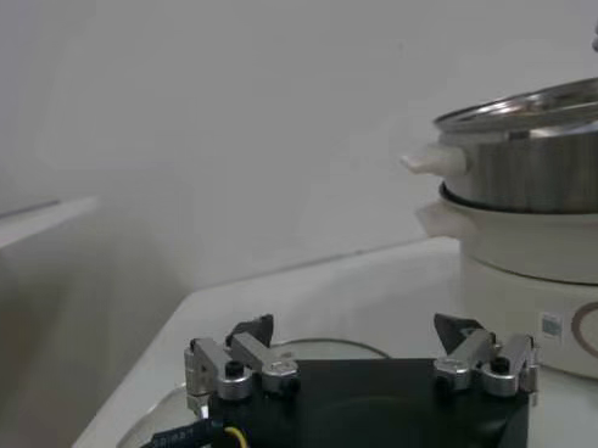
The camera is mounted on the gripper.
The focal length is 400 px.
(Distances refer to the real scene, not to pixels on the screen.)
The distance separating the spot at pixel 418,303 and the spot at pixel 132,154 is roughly 51.5 centimetres.
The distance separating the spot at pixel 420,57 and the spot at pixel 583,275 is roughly 46.5 centimetres.
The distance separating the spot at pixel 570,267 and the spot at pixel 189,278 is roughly 61.9 centimetres.
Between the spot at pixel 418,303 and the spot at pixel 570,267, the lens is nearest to the spot at pixel 570,267.
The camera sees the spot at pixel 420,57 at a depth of 62.2 centimetres.
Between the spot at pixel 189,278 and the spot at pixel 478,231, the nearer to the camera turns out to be the spot at pixel 478,231.
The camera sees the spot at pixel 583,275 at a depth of 26.8 centimetres.
